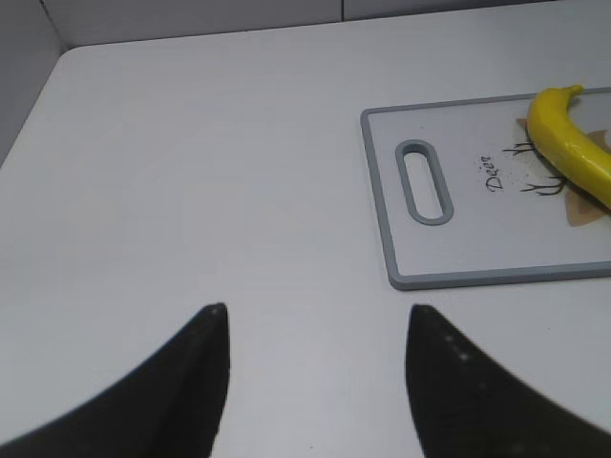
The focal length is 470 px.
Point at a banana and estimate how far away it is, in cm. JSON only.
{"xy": [579, 159], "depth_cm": 40.4}
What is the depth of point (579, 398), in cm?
31.7
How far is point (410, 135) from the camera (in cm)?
48.6
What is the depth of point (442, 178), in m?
0.443
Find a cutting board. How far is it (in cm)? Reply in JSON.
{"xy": [503, 219], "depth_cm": 40.8}
